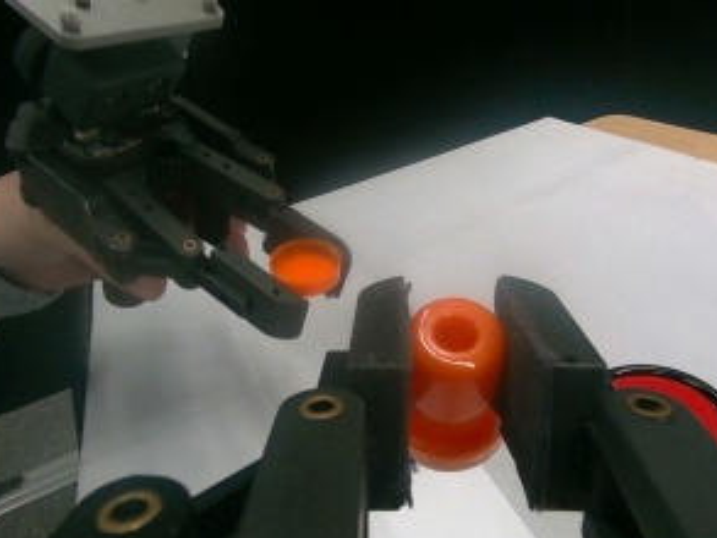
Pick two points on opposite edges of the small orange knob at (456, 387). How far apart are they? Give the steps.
True size ≈ 3.1 cm
Edges: (455, 468), (459, 300)
Size in the image = √((459 - 455)² + (468 - 300)²) = 168 px
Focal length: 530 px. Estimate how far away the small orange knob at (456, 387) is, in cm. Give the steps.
Distance from the camera = focal length · true size / size in the image = 530 · 3.1 / 168 = 9.8 cm
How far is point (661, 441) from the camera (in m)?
0.063
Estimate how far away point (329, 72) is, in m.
0.668
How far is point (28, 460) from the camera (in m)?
1.239
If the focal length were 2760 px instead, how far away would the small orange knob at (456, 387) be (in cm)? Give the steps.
Distance from the camera = focal length · true size / size in the image = 2760 · 3.1 / 168 = 50.9 cm
